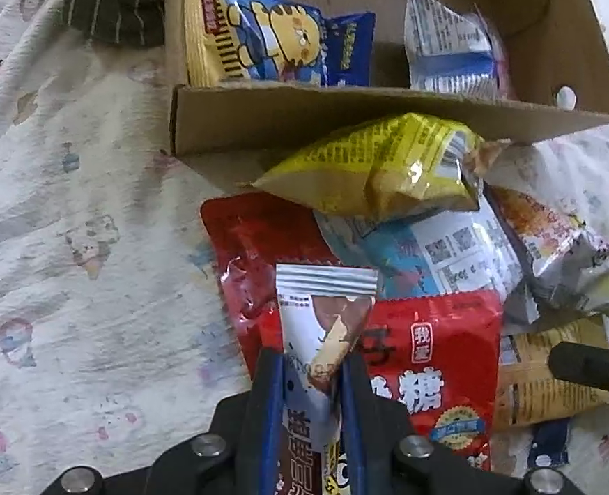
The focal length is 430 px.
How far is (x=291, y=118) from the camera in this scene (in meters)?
0.183

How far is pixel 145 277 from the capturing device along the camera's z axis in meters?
0.195

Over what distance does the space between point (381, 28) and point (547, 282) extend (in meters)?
0.202

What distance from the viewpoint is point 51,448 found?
0.157 metres

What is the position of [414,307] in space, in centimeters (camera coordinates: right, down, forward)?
(4.8, 2.6, 18.0)

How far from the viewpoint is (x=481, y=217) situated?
19.2 centimetres

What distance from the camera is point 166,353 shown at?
0.187m

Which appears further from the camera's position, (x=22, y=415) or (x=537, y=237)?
(x=537, y=237)

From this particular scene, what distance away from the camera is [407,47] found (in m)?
0.243

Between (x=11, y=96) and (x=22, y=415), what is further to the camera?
(x=11, y=96)

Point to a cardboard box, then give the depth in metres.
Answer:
(306, 112), 0.177 metres

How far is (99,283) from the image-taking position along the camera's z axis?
0.189m

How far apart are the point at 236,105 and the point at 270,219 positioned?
2.87 inches

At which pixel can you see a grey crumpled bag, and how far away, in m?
[568,267], 0.207 m

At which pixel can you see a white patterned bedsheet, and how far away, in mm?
(27, 240), 185 mm

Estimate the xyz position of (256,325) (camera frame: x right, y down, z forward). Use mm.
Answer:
(-22, 37, 198)

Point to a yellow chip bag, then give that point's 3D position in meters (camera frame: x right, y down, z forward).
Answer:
(391, 166), at (0.034, -0.032, 0.164)

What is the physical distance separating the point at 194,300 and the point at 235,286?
0.021m

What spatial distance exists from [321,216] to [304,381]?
123 mm

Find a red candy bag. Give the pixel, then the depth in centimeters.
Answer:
[436, 373], 17.6 centimeters

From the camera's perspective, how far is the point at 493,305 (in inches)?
7.02

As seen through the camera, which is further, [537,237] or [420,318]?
[537,237]
